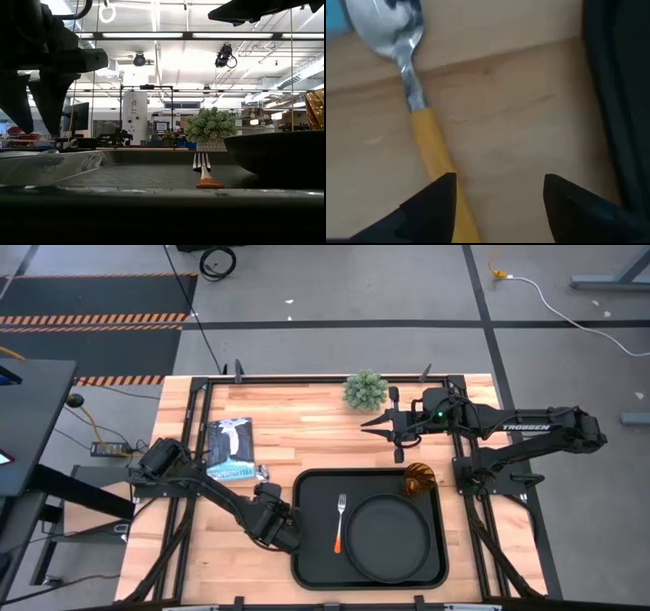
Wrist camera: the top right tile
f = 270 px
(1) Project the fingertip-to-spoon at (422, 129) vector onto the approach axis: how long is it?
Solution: 1.7 in
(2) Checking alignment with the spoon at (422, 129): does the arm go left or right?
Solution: left
